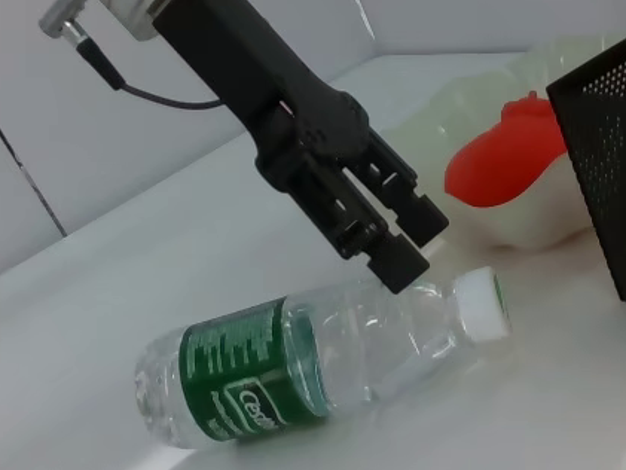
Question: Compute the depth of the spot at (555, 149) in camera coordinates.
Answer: Approximately 460 millimetres.

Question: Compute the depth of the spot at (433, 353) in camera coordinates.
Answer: Approximately 406 millimetres.

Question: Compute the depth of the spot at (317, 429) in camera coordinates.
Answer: Approximately 425 millimetres.

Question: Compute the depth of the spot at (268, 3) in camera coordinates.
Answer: Approximately 975 millimetres.

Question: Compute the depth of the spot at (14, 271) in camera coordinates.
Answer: Approximately 879 millimetres.

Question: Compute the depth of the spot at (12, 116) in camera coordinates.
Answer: Approximately 895 millimetres.

